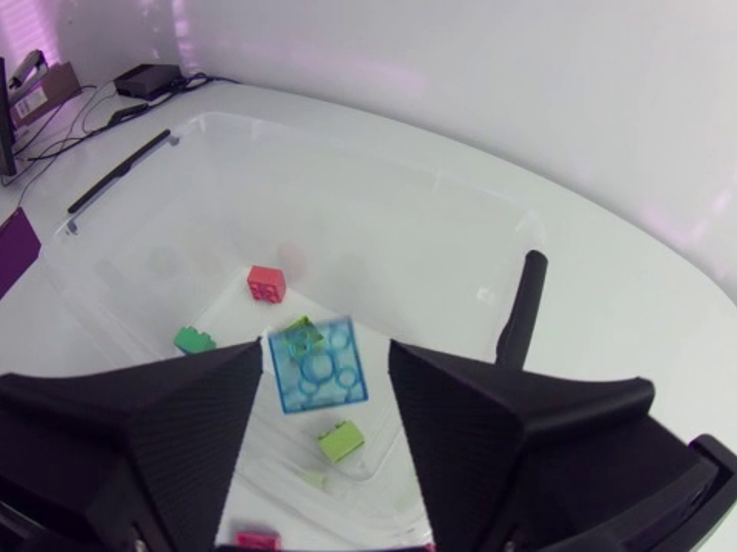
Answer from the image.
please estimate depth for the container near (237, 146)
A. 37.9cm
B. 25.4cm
B. 25.4cm
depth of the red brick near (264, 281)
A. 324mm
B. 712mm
A. 324mm
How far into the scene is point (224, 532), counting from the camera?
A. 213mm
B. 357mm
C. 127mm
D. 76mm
A. 213mm
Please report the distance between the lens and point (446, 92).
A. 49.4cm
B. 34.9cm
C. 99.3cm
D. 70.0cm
A. 49.4cm
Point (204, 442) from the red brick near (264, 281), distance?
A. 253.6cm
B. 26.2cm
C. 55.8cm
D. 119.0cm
B. 26.2cm
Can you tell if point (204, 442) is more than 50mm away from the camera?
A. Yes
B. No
A. Yes
